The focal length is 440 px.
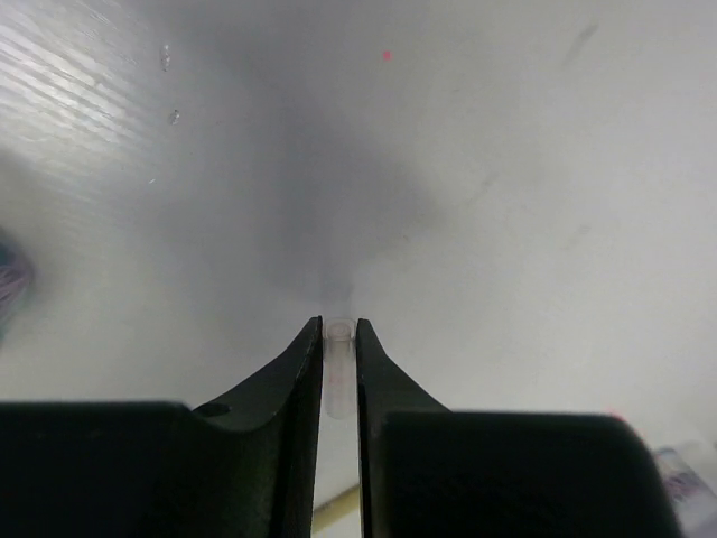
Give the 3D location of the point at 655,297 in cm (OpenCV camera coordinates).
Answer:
(17.5, 1.5, 25.4)

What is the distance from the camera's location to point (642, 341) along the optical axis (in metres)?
0.280

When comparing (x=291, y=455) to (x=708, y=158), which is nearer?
(x=291, y=455)

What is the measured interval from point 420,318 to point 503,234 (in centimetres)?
5.3

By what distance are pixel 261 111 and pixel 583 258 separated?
6.56 inches

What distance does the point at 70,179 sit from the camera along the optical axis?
12.4cm

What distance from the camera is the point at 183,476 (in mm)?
40

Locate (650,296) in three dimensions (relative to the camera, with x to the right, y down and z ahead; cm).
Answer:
(17.0, 1.4, 25.1)

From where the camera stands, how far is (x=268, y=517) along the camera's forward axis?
69mm

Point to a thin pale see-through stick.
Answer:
[338, 364]

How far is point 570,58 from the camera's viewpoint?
14.7cm

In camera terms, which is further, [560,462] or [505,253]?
[505,253]

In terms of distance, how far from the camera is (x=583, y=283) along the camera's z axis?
0.224 meters

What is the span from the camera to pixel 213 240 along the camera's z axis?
0.149 m

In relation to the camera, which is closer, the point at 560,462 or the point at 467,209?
the point at 560,462

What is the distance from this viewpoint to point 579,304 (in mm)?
235

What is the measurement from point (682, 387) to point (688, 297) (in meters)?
0.123

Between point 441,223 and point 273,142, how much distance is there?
7.4cm
